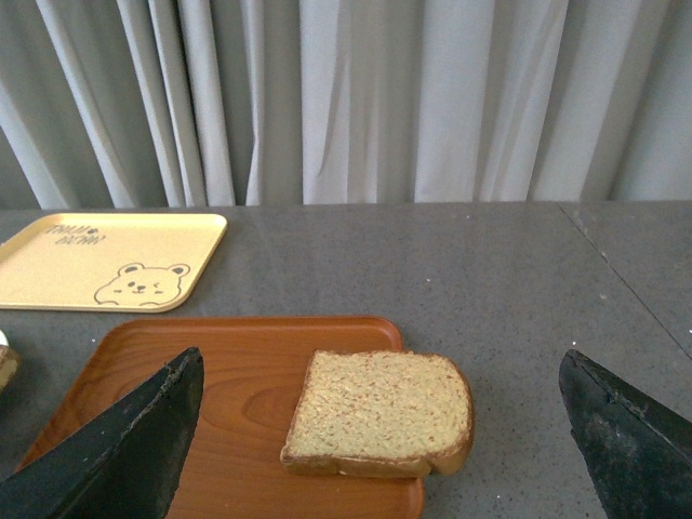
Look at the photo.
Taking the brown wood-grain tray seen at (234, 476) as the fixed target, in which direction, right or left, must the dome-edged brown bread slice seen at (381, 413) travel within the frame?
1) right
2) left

2

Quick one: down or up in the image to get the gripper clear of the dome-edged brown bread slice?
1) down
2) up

2

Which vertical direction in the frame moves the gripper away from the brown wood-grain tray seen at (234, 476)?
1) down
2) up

2

